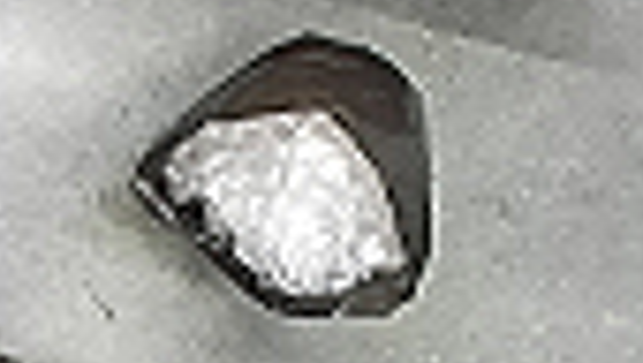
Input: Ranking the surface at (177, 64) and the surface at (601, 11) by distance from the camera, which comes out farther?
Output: I'd go with the surface at (601, 11).
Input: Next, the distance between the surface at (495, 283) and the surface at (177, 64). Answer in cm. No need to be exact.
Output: About 62 centimeters apart.
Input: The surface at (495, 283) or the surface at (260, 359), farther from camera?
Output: I think the surface at (495, 283).
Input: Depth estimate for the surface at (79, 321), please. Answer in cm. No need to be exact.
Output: It's 74 centimeters away.
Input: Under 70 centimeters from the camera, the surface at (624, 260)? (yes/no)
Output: no
